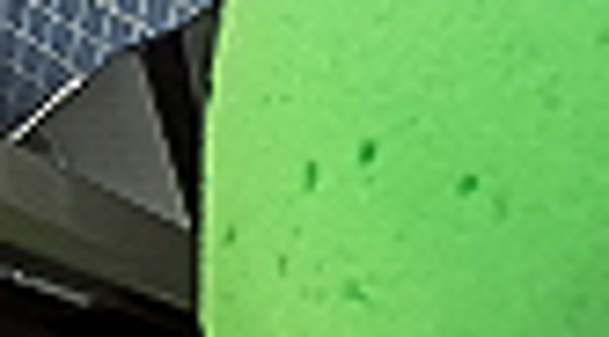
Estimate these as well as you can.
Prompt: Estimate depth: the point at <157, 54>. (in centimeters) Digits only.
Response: 52.1

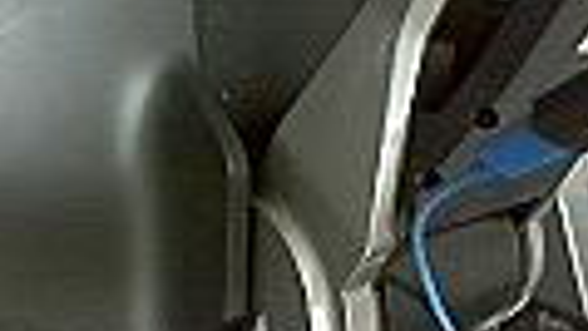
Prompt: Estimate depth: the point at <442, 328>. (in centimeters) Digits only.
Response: 20.5

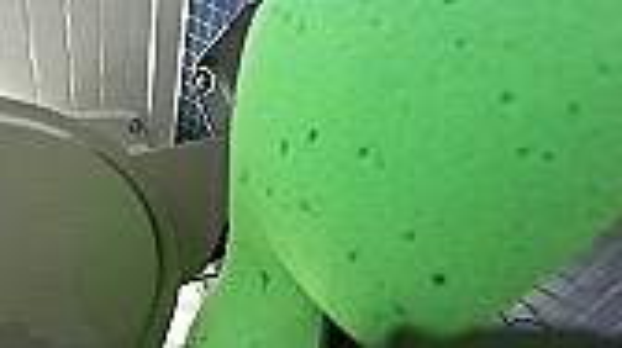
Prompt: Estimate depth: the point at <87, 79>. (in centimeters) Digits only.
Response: 90.7

